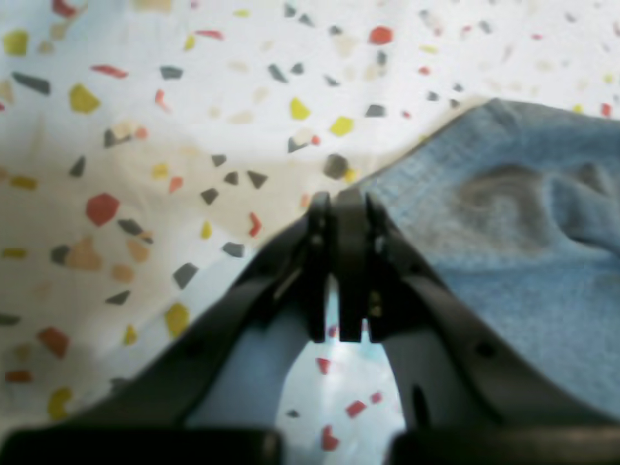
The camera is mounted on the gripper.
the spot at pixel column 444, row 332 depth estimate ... 65mm
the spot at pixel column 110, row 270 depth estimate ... 168mm
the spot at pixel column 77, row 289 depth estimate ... 165mm
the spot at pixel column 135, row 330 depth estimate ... 168mm
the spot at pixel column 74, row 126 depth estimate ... 171mm
